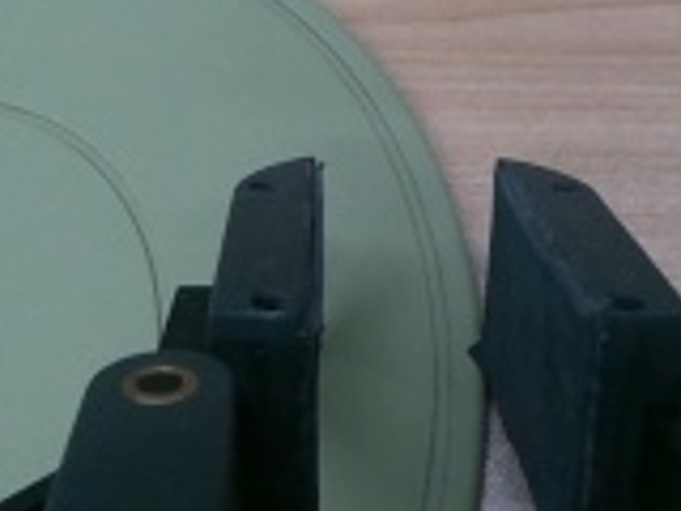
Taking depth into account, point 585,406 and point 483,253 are 4.9 centimeters apart.
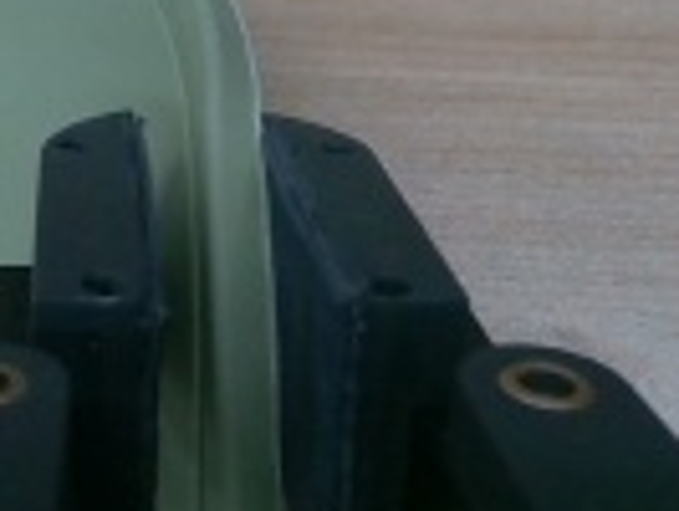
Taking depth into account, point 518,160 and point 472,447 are 7.2 centimeters apart.
